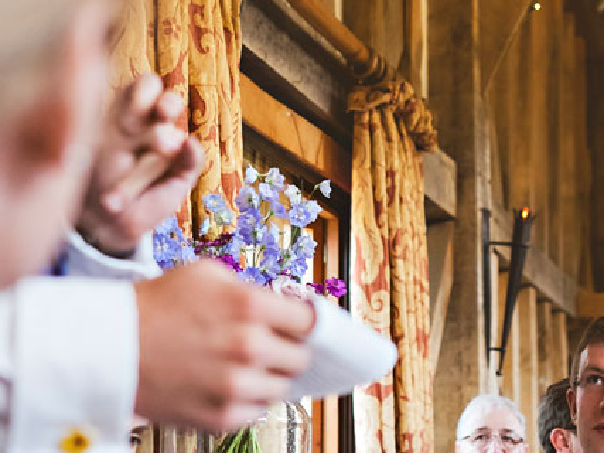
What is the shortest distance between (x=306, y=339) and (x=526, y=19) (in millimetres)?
7352

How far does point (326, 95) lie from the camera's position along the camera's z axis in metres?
4.28

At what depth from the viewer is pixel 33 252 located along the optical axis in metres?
0.34

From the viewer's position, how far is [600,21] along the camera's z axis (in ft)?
30.3

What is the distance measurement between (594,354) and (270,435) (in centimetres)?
69

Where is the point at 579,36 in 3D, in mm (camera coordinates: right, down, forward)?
(2117, -1448, 9212)

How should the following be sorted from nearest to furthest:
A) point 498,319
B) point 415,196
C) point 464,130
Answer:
1. point 415,196
2. point 464,130
3. point 498,319

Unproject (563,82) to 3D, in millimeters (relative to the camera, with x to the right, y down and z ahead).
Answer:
(1870, -1023, 8603)

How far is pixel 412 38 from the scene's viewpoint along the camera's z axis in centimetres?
528

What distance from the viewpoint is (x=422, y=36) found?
18.3 feet

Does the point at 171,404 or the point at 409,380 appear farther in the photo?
the point at 409,380

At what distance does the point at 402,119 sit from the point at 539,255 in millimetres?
2867

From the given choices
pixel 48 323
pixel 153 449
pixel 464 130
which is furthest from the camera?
pixel 464 130

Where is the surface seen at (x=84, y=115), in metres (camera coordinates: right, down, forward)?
(-0.06, -0.03, 0.34)

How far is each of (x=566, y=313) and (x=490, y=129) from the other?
95.5 inches

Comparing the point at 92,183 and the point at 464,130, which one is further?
the point at 464,130

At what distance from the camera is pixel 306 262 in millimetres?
2125

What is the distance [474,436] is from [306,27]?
1.42m

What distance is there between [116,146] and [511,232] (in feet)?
20.6

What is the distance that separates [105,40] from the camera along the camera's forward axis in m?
0.35

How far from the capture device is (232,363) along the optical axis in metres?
0.55

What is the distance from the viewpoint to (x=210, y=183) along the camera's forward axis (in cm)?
279

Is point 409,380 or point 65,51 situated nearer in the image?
point 65,51
